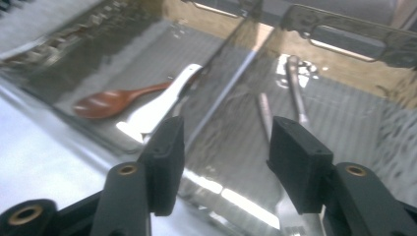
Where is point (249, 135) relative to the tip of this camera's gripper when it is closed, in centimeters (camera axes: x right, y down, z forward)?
(3.9, 1.3, 13.5)

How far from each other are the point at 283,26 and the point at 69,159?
300 millimetres

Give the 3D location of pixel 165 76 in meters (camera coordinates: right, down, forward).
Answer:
(-0.060, -0.059, 0.303)

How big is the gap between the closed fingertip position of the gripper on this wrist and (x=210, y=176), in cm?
12.3

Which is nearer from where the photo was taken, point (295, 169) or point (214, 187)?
point (295, 169)

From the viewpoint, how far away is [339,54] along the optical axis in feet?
0.91

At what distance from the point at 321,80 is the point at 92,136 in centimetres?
29.3

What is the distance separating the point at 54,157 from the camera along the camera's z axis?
24.5cm

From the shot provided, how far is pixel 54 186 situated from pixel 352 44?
1.245ft

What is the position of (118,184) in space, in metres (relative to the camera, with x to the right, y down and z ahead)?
(-0.026, 0.019, 0.061)

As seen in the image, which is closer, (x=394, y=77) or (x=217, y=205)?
(x=217, y=205)

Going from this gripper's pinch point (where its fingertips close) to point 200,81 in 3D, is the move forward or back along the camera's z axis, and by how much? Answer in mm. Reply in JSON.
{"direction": "forward", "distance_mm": 95}

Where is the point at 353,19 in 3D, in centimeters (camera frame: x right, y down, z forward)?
(16.5, -11.2, 24.0)

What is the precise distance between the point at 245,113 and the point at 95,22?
0.787 feet

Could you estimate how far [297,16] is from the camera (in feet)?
0.87

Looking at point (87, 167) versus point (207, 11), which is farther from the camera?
point (207, 11)

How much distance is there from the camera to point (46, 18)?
363 mm

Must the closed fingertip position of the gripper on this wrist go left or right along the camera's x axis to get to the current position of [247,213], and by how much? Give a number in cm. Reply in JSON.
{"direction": "right", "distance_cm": 2.8}

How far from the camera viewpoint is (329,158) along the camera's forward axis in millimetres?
69

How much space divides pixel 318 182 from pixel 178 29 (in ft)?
1.13

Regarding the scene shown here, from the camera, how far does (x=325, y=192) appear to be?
7.1 centimetres

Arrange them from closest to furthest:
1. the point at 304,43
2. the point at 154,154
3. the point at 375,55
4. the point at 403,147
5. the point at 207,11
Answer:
1. the point at 154,154
2. the point at 403,147
3. the point at 375,55
4. the point at 304,43
5. the point at 207,11

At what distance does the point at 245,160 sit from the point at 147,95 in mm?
150

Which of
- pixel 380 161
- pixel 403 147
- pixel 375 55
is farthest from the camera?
pixel 375 55

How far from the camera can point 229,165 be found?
22.9 centimetres

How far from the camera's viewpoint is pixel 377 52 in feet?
0.82

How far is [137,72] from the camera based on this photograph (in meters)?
0.31
